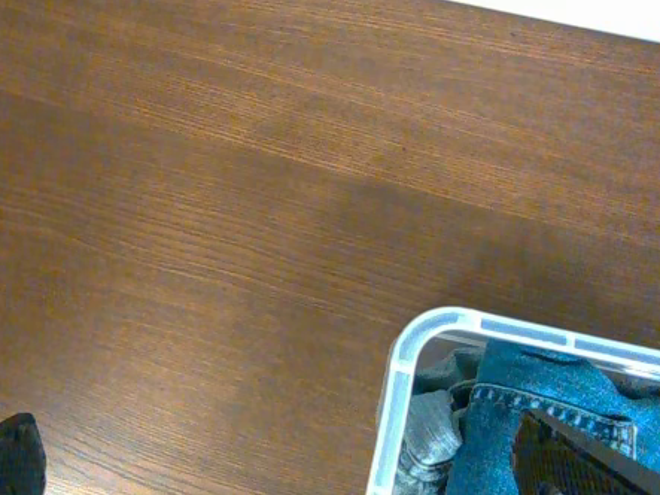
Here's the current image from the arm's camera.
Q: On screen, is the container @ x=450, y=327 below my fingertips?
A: No.
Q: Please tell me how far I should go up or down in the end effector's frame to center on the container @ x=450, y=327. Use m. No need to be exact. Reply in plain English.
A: The gripper's vertical error to the container @ x=450, y=327, expressed in its own frame, is 0.05 meters down.
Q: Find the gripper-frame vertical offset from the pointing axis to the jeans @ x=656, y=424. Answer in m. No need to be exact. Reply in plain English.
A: The up/down offset of the jeans @ x=656, y=424 from the tool axis, in the end effector's frame, is 0.09 meters down.
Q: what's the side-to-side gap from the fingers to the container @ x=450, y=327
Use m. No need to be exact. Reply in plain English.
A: To be in line with the container @ x=450, y=327, the fingertips should slide 0.08 meters right.
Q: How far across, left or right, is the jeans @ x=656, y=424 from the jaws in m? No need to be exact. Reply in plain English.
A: In the left-right direction, the jeans @ x=656, y=424 are displaced from the claw by 0.18 meters right.
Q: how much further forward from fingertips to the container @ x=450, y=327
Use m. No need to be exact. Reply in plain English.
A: The approach depth from the fingertips to the container @ x=450, y=327 is about 0.12 meters.
